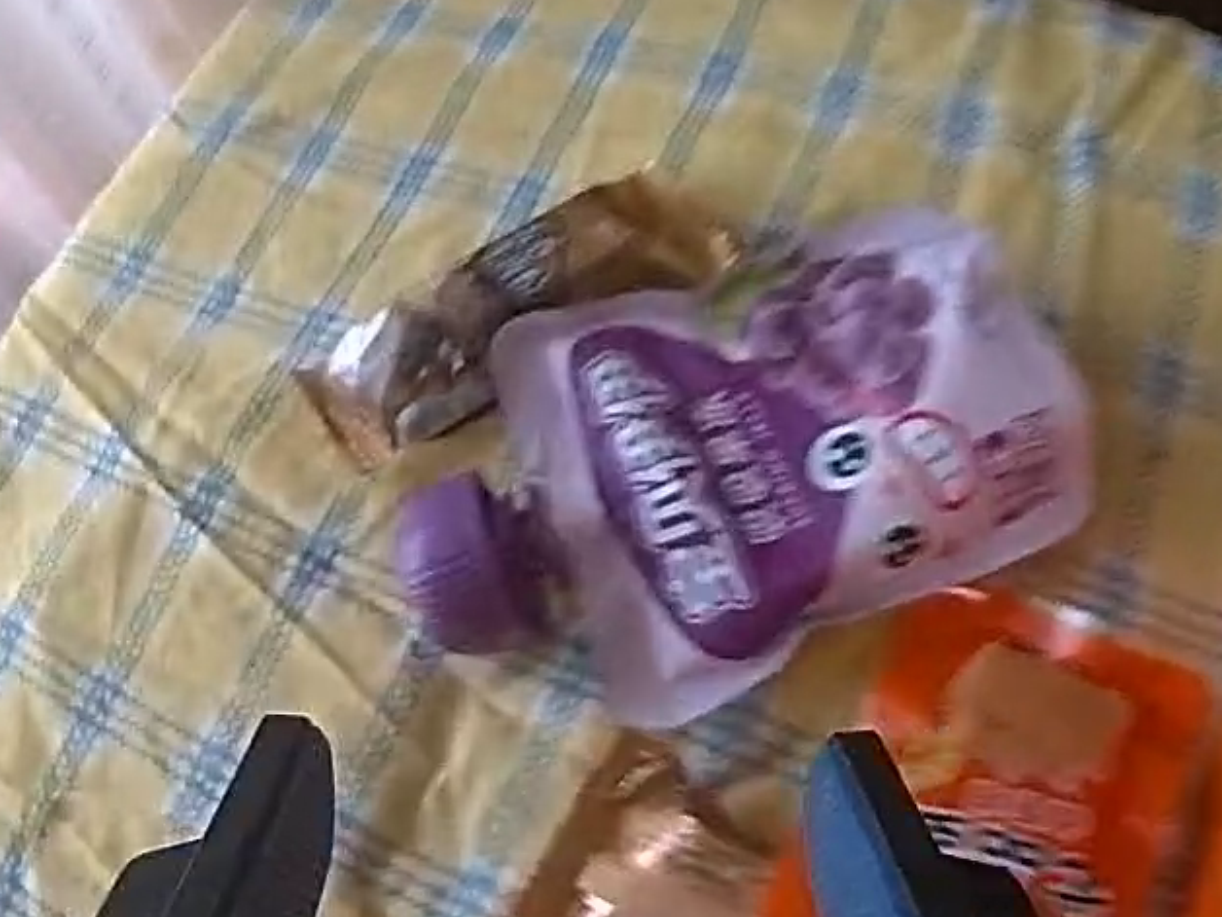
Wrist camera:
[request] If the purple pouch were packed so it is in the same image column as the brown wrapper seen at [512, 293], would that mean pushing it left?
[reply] Yes
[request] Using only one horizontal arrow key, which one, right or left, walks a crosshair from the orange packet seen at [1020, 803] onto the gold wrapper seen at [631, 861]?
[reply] Left
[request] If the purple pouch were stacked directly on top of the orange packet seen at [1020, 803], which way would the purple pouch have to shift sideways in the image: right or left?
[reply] Right
